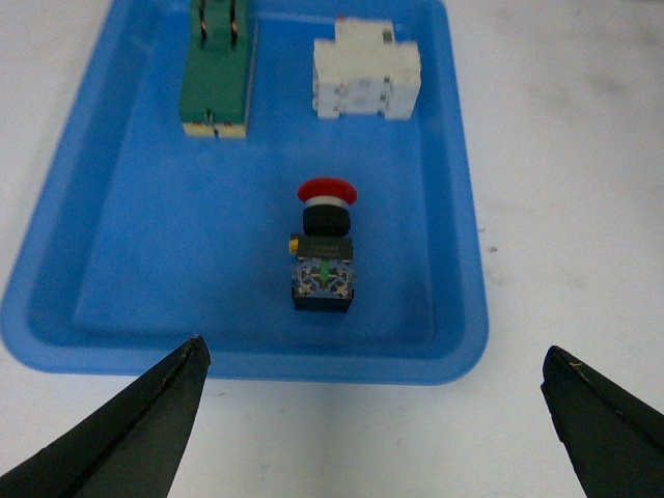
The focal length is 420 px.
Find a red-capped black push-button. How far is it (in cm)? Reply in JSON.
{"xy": [324, 260], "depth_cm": 23.4}
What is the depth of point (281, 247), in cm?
27.2
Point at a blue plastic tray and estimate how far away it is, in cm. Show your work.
Position in the image: (136, 260)
Opposite edges: (43, 192), (471, 192)
Apparent size = 471 - 43 = 428 px
Real size ≈ 25.9 cm
Distance = focal length * real size / apparent size = 420 * 25.9 / 428 = 25.4 cm
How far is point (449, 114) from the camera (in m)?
0.291
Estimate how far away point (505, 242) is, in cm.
28.7
